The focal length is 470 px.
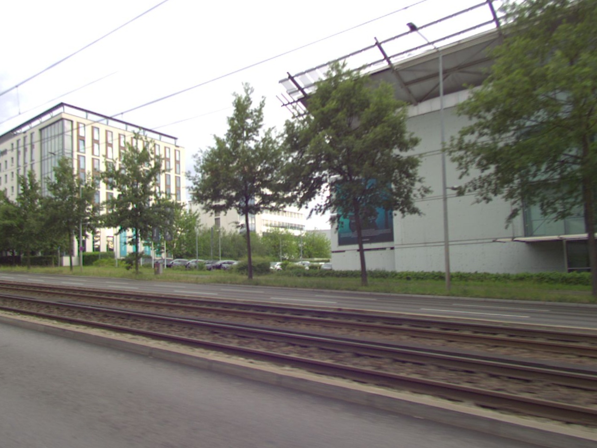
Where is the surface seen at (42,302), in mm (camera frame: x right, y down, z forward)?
(-8445, 2495, 14713)

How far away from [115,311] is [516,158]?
48.6ft

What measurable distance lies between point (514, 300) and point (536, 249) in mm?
16955

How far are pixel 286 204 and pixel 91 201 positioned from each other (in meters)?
27.7

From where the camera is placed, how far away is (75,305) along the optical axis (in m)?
14.0

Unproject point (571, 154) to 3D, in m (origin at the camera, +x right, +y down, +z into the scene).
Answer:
(10.57, -2.62, 19.67)

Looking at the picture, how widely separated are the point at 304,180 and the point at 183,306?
11.7 metres

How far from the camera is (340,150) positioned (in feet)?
78.2

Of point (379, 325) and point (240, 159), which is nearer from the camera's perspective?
point (379, 325)

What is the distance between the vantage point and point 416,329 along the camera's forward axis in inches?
402

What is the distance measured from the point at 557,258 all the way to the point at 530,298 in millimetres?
16512

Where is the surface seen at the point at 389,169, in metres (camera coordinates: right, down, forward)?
(4.85, -2.84, 26.29)

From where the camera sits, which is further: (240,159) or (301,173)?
(240,159)

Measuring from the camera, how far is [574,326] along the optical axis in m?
10.8

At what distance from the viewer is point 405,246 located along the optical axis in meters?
40.1

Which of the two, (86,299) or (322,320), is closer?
(322,320)

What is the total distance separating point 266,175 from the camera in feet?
95.6

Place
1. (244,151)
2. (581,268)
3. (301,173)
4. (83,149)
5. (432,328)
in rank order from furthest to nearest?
(83,149) > (581,268) > (244,151) > (301,173) > (432,328)

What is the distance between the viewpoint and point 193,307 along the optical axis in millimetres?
12692

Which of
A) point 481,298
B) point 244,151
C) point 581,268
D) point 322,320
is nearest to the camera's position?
point 322,320

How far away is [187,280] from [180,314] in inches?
922

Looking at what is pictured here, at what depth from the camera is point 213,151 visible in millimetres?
28961

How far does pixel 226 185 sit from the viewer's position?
27.6 metres
